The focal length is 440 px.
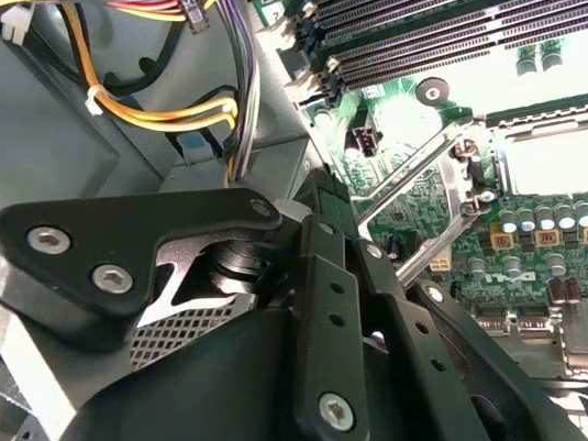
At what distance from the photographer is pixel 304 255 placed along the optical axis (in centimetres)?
10.6

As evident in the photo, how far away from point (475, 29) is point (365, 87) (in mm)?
40

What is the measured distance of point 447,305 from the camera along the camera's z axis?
11.7cm

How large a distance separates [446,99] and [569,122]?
42 mm

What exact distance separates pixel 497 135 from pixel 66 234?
14.8 cm

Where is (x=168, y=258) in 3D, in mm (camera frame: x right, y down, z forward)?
(-27, 8, 92)

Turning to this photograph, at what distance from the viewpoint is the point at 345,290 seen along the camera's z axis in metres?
0.094

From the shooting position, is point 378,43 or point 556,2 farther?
point 378,43

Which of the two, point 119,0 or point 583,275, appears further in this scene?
point 583,275

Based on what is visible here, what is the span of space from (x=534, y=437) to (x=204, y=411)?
0.213 feet

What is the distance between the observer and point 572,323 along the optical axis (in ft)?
0.717

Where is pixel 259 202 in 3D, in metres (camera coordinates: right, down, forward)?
(-0.009, -0.005, 0.118)

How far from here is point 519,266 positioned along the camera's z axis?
213 mm

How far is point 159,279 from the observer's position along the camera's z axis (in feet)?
0.305

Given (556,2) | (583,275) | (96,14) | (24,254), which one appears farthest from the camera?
(583,275)

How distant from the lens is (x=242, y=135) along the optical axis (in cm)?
17.6

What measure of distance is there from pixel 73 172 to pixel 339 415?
0.183m

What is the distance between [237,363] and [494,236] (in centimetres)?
16.2

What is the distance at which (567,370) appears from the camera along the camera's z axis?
0.727 ft

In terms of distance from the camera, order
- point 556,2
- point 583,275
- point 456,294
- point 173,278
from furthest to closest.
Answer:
point 456,294 > point 583,275 > point 556,2 > point 173,278

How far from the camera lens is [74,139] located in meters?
0.203

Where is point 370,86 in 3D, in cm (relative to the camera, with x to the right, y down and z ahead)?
(2.9, -5.0, 16.4)

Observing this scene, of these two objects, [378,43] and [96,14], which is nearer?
[378,43]
